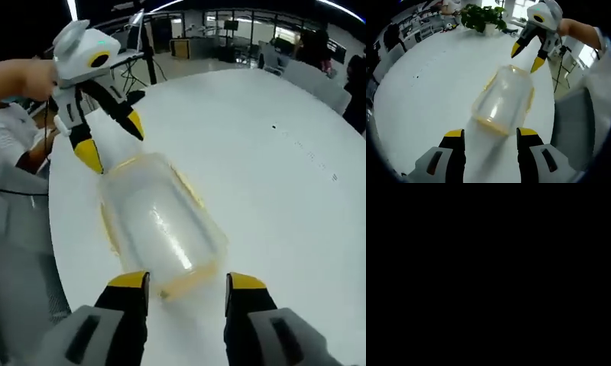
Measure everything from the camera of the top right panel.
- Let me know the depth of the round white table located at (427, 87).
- 23.1 centimetres
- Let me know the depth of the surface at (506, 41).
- 50.7 centimetres
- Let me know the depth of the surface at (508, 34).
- 62.8 centimetres
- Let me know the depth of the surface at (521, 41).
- 18.1 centimetres
